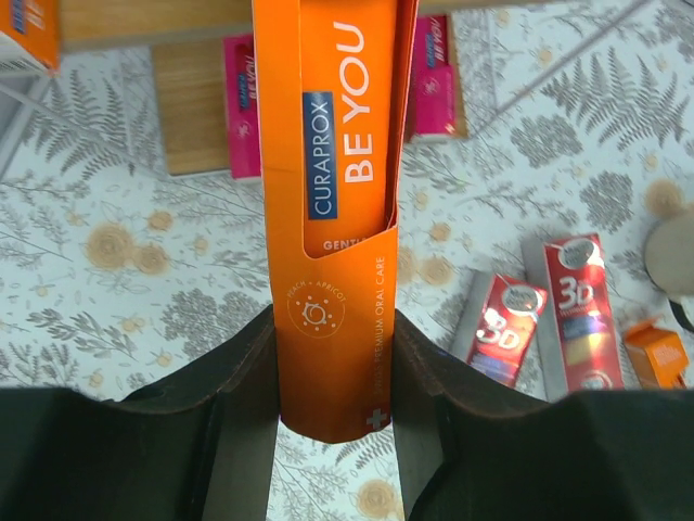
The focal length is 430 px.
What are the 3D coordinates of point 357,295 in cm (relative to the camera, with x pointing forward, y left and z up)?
(11.2, -0.5, -0.8)

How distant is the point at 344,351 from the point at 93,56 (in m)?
0.436

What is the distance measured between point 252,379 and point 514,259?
0.395 meters

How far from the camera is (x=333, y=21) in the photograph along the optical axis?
98 millimetres

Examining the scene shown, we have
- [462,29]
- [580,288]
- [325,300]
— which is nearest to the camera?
[325,300]

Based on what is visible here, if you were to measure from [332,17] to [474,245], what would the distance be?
360 millimetres

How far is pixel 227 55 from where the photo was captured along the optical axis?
1.200ft

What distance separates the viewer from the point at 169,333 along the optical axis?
0.414m

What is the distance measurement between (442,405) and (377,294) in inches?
1.96

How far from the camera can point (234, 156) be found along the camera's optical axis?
1.205ft

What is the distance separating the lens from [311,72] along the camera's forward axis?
99 mm

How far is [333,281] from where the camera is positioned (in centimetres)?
10.9

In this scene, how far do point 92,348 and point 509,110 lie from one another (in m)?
0.476

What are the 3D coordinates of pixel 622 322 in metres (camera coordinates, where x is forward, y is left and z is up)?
(0.437, -0.296, -0.061)

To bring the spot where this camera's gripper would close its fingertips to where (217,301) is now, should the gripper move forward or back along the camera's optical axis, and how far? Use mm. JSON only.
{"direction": "forward", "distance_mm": 267}

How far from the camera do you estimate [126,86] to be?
0.407m

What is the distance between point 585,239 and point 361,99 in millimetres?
366

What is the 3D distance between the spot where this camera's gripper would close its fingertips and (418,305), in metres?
0.289

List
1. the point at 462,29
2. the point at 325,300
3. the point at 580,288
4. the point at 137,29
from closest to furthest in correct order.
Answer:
1. the point at 325,300
2. the point at 137,29
3. the point at 580,288
4. the point at 462,29

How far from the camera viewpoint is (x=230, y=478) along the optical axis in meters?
0.073

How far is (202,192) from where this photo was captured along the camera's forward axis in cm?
41.3

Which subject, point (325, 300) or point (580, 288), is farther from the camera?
point (580, 288)

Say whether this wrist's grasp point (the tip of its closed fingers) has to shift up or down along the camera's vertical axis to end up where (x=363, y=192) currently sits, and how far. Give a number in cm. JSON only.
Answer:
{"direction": "up", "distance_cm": 3.7}

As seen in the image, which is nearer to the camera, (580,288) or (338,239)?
(338,239)

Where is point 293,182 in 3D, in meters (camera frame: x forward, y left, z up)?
(0.101, 0.011, 0.019)

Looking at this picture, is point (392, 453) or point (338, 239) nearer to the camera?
point (338, 239)

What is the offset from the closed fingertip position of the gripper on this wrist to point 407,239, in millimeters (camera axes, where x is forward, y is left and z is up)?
(275, -70, 43)
